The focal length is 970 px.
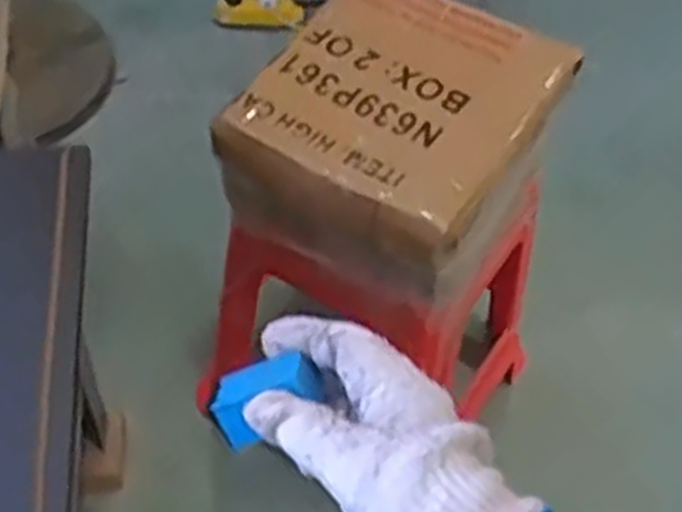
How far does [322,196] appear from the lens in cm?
95.2

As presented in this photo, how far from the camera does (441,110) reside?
1.011 meters

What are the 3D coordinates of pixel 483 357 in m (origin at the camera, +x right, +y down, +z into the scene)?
(0.236, 0.168, 1.612)

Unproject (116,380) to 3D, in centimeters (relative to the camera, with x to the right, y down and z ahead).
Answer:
(-37.1, 20.5, 157.8)

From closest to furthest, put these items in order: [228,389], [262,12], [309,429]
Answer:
[309,429], [228,389], [262,12]

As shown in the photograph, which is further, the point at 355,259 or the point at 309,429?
the point at 355,259

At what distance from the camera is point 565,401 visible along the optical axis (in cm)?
159.4

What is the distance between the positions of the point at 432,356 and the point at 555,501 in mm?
626

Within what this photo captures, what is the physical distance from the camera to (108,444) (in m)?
1.369

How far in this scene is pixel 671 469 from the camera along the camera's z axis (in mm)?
1889

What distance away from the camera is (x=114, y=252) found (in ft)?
5.297

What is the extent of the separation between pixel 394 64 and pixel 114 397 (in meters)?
0.797

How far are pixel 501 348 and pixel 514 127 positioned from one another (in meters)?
0.574

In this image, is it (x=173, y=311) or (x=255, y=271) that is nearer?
(x=255, y=271)

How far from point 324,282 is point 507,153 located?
0.246 m

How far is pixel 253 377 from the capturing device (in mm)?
447

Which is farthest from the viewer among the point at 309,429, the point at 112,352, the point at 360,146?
the point at 112,352

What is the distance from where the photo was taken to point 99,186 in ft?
5.284

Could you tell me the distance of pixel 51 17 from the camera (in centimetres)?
199.6

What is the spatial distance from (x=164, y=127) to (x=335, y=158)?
75.7cm

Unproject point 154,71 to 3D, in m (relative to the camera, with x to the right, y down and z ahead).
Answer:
(-0.376, -0.372, 1.948)

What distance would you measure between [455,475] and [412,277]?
24.14 inches

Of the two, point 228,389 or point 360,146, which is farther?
point 360,146
